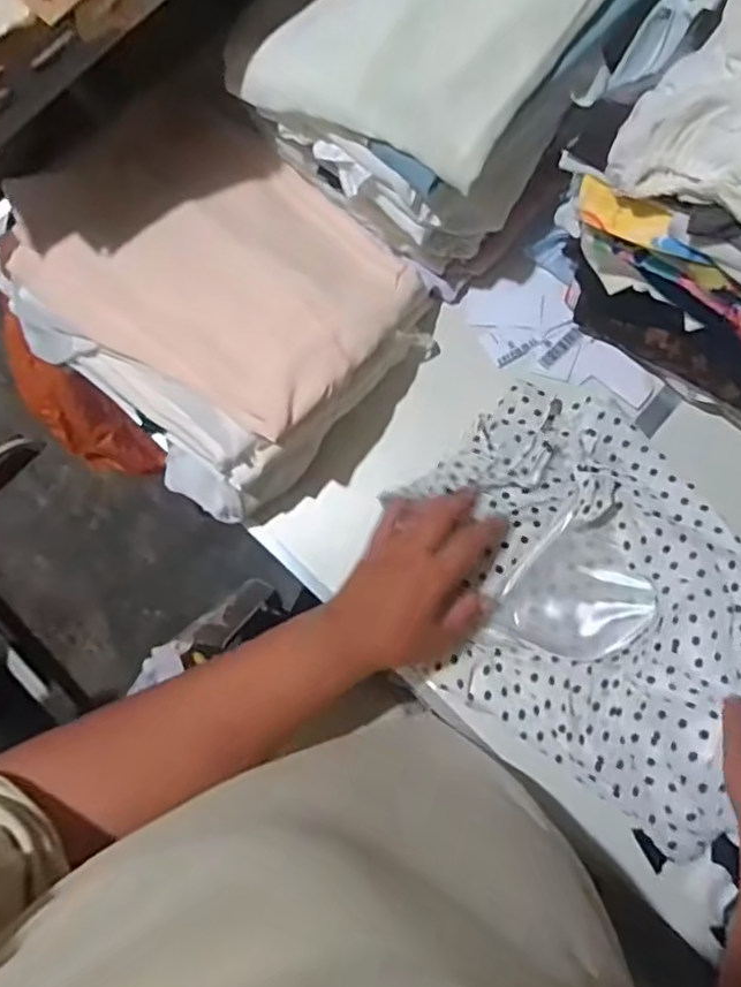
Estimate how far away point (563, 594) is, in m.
0.545
